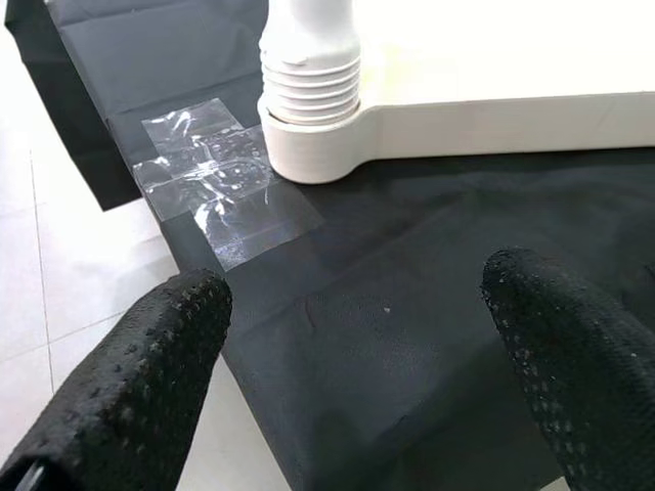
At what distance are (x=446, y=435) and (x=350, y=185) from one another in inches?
4.75

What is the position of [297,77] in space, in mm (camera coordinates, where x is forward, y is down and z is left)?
(170, -68, 15)

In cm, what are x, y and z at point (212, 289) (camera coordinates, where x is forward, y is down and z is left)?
(9.0, 1.0, 2.6)

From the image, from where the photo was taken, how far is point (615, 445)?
2.41 inches

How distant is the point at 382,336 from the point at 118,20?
34.8 cm

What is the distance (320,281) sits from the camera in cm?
17.6

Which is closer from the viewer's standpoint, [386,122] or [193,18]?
[386,122]

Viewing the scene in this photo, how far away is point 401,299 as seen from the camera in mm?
170

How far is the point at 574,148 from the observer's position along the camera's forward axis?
0.754 ft

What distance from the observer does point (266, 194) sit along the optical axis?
20.9 centimetres

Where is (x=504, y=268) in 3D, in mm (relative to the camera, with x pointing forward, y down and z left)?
(90, 6, -37)

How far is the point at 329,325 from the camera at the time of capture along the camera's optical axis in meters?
0.163

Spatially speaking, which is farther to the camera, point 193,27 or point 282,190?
point 193,27

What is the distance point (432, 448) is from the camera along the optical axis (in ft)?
0.490

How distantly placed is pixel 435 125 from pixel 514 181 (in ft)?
0.163

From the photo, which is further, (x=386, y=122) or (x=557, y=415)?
(x=386, y=122)

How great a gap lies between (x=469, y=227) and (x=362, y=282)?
0.058m

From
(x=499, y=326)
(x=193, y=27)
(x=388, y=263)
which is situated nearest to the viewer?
(x=499, y=326)

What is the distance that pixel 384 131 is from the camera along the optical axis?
0.210m

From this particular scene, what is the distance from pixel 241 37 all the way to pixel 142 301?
0.300m

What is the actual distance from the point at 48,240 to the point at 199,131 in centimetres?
113.4

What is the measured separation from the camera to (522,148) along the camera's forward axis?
0.747ft

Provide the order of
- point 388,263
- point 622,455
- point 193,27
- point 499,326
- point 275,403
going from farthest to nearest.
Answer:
point 193,27 → point 388,263 → point 275,403 → point 499,326 → point 622,455
